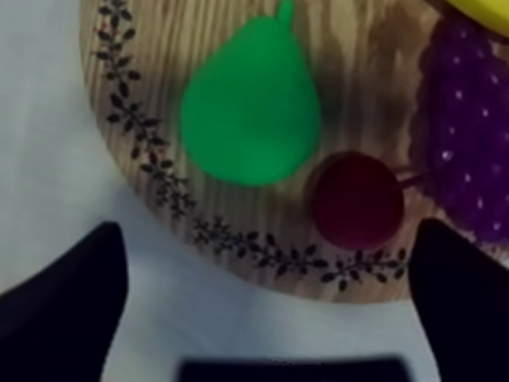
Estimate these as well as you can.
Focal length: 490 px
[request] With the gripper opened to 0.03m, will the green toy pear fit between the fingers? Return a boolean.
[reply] False
